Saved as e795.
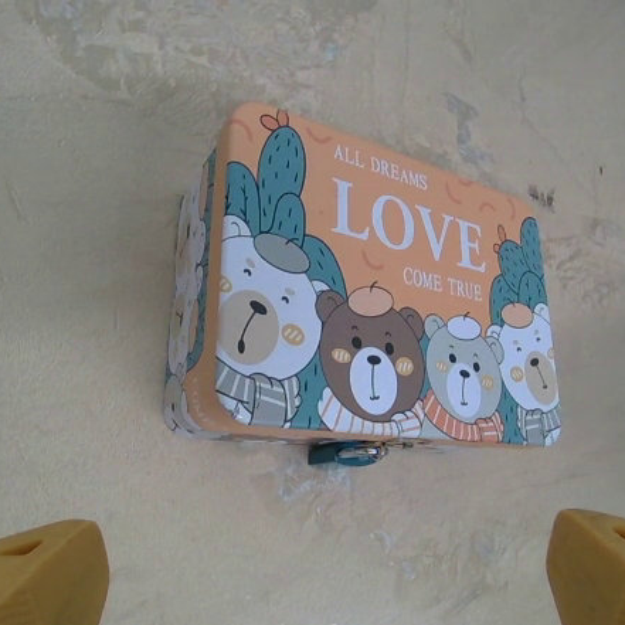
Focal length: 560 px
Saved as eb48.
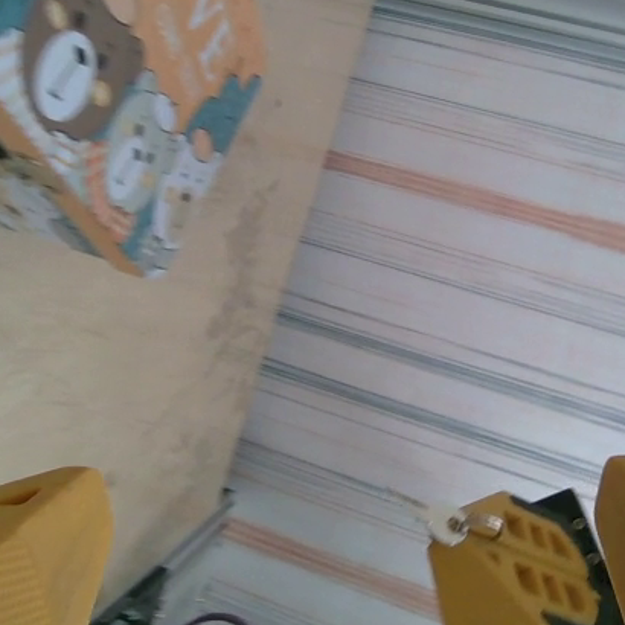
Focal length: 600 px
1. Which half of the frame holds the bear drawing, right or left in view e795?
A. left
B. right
B.
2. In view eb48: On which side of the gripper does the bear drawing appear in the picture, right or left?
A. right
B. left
B.
